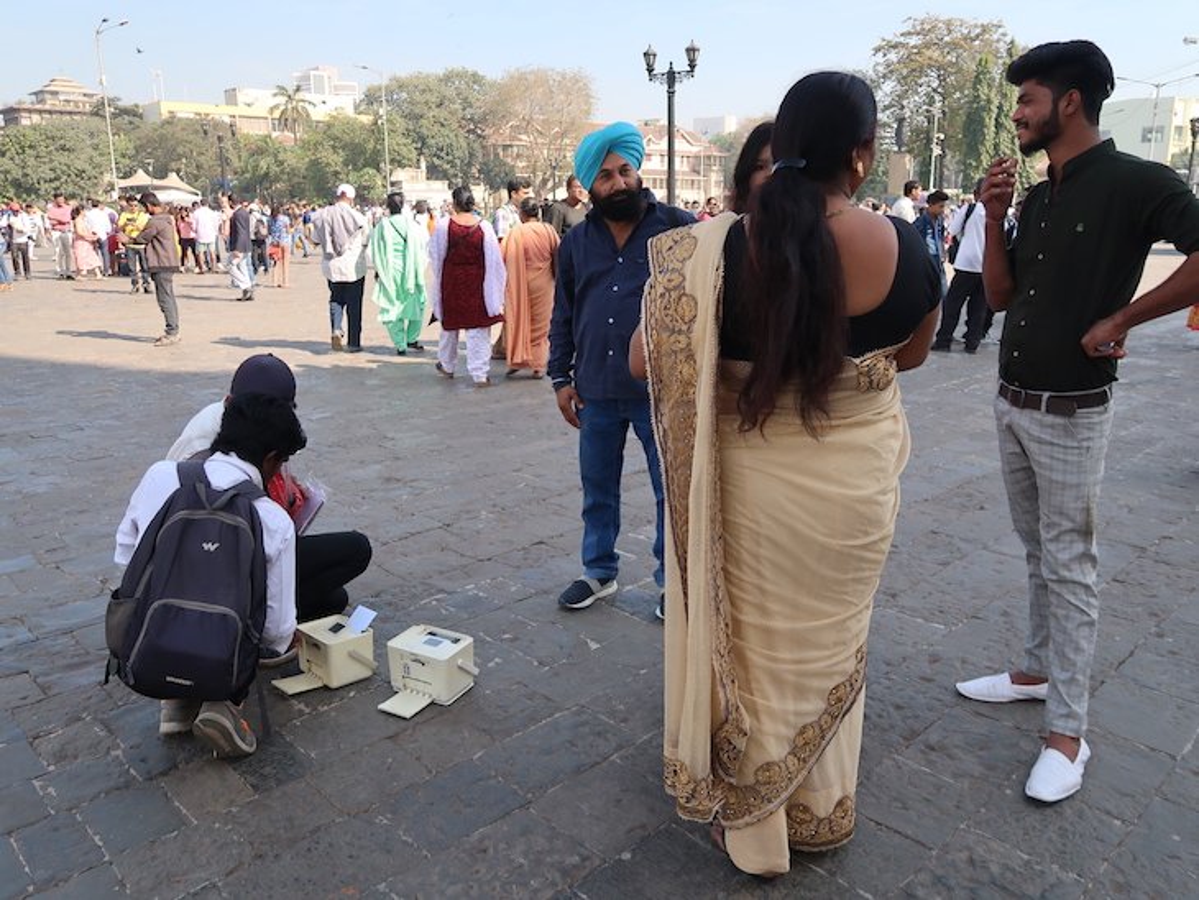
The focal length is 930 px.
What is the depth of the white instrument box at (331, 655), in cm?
308.2
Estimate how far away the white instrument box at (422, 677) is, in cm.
297.9
